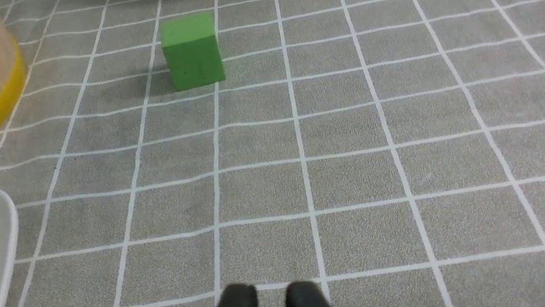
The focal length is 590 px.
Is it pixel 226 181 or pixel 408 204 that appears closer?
pixel 408 204

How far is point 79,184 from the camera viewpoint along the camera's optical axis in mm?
342

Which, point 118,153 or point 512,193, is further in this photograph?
point 118,153

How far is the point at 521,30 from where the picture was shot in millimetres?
391

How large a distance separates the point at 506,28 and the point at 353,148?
5.83 inches

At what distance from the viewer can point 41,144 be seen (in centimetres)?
37.8

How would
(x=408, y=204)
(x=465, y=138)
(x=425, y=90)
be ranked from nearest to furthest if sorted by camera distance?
1. (x=408, y=204)
2. (x=465, y=138)
3. (x=425, y=90)

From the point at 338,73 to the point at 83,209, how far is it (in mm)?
180

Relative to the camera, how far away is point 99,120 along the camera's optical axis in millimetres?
390

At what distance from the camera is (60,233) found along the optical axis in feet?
1.03

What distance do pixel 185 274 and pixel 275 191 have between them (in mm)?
67

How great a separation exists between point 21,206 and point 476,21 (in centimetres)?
31.4

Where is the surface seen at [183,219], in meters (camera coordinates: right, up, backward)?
(-0.047, -0.035, -0.307)

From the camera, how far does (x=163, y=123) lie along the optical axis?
37.5 cm

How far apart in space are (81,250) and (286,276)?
11.1 cm

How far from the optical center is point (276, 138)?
0.35 meters

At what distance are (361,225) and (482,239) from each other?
0.05 meters

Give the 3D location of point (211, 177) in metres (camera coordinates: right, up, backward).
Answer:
(-0.034, -0.014, -0.329)

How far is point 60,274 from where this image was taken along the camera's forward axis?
29.1cm

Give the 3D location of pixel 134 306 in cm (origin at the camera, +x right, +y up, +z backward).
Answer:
(-6.4, -7.1, -27.0)

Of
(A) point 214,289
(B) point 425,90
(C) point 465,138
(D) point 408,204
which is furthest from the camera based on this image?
(B) point 425,90

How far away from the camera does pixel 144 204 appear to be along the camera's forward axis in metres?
0.32

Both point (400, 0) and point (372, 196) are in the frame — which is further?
point (400, 0)
